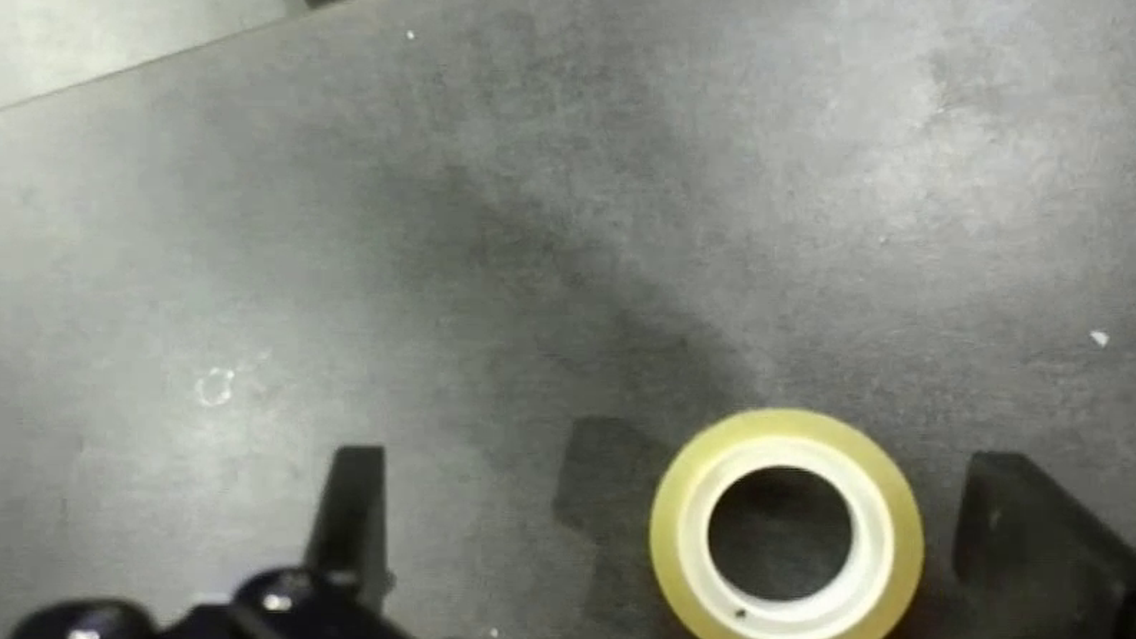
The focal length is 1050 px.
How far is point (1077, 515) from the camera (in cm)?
13.4
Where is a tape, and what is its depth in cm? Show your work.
Position in the image: (787, 433)
Edges: (648, 541), (924, 541)
Size in pixels = 924 − 648 = 276 px
Actual size ≈ 4.7 cm
Distance = focal length × actual size ÷ size in pixels = 1050 × 4.7 ÷ 276 = 17.9 cm
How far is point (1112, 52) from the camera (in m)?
0.187
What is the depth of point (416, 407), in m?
0.213
